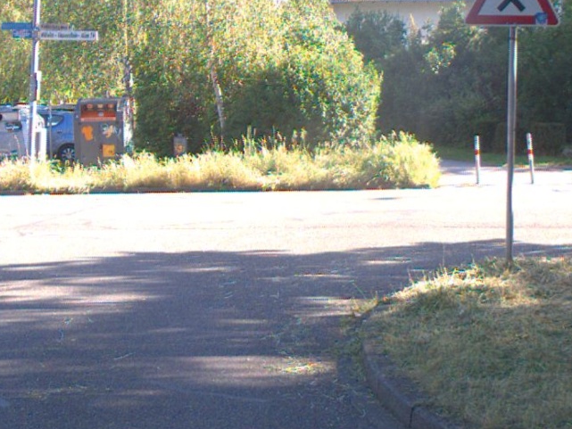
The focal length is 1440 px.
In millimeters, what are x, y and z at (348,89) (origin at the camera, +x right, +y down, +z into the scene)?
(1474, -2832, 34422)

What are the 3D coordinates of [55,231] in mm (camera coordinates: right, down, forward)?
(-3045, 219, 18985)

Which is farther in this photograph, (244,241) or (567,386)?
(244,241)

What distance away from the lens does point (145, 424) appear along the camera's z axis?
24.5 ft

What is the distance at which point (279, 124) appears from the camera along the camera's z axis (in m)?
34.6

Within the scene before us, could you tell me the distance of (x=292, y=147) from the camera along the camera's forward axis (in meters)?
35.6

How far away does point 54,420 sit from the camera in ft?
24.8

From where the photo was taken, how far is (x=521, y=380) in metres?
7.75

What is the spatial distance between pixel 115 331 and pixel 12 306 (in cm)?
167

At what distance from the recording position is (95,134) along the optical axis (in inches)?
1343

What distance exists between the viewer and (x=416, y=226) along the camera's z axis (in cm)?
1845

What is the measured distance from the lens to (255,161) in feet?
102

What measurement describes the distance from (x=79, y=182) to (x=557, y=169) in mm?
10321

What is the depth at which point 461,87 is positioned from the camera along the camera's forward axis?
45.8 meters

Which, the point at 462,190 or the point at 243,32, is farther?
the point at 243,32

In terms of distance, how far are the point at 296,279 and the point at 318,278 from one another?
0.72 feet

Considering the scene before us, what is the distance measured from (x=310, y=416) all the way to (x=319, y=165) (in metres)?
22.5

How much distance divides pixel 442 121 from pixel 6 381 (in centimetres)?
3703

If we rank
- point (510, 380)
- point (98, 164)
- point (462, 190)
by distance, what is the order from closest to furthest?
point (510, 380), point (462, 190), point (98, 164)

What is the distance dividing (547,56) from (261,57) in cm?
750

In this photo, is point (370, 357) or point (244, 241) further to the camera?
point (244, 241)

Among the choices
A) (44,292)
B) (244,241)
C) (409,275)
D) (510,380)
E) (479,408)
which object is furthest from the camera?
(244,241)

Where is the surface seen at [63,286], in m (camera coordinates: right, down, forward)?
(-2.02, 0.63, 13.10)
